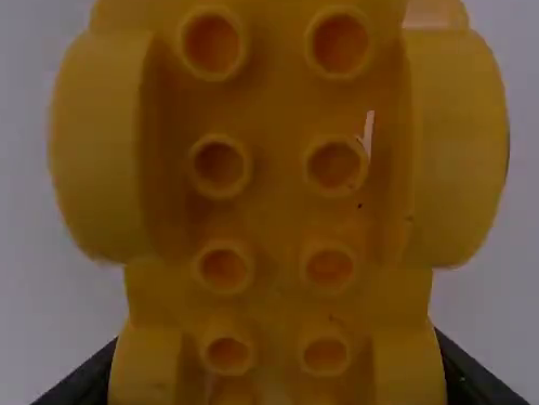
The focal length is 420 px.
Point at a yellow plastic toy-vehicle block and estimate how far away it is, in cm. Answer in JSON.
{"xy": [273, 139], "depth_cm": 6.2}
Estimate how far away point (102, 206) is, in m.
0.056
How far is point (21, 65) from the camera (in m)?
0.110
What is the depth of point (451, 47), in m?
0.054
